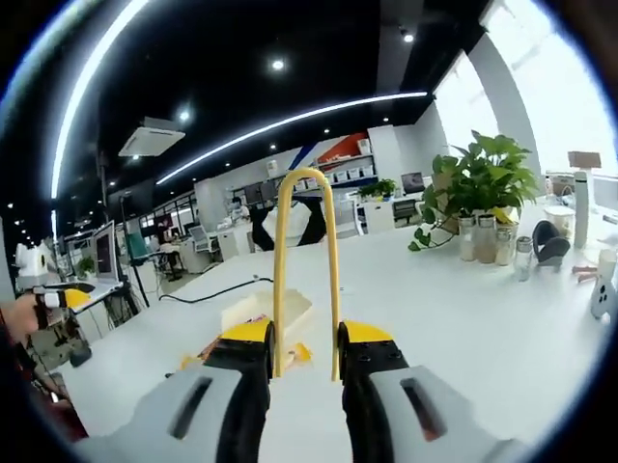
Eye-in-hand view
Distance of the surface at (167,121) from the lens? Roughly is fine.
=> 7 ft.
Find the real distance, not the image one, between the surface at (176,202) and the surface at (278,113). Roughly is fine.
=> 12 ft.
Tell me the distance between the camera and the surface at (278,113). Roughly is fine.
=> 11 ft.
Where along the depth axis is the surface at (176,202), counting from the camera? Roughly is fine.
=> 16 ft.
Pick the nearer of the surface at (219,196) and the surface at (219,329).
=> The surface at (219,329).
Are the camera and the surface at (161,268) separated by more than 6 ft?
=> Yep.
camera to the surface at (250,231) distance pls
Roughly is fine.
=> 13 ft.
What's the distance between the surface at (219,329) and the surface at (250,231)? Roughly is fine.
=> 12 ft.
